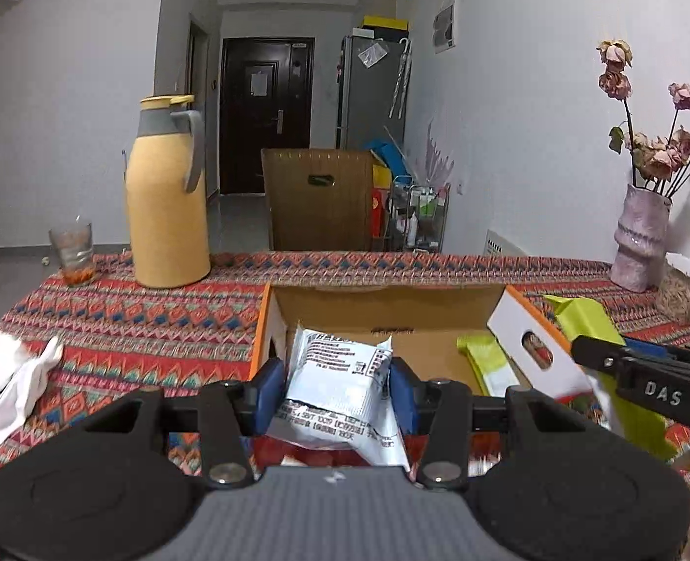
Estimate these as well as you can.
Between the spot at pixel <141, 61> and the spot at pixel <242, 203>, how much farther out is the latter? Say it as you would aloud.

two hundred sixteen centimetres

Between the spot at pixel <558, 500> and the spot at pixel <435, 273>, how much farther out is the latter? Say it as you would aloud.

sixty-four centimetres

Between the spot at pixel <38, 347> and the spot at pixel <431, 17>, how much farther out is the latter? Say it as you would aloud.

one hundred seventy-five centimetres

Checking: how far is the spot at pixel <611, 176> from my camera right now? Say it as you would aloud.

eighty-seven centimetres

